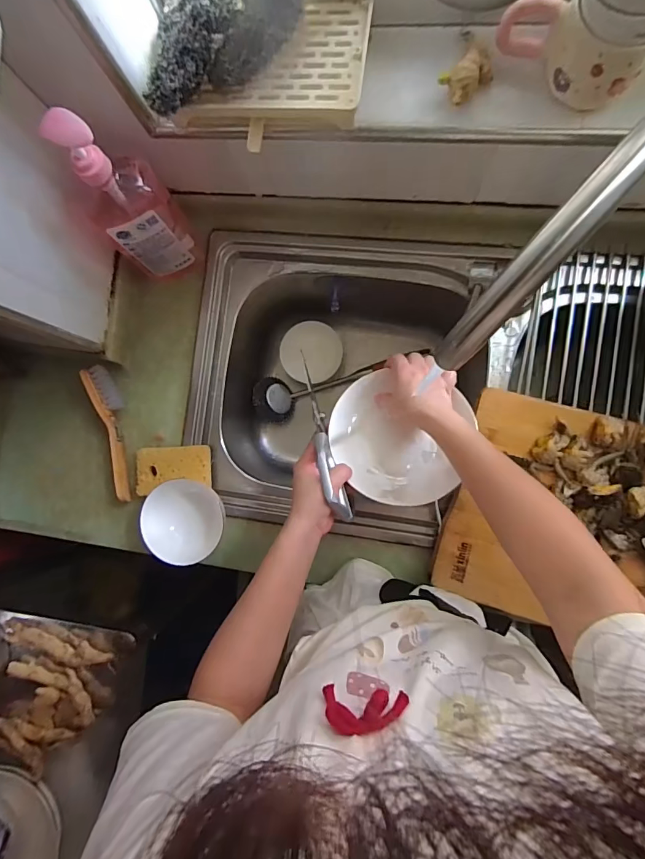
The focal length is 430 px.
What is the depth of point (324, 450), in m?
0.511
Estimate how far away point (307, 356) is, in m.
0.779
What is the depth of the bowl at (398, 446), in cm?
53.3
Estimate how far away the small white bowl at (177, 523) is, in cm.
60.6
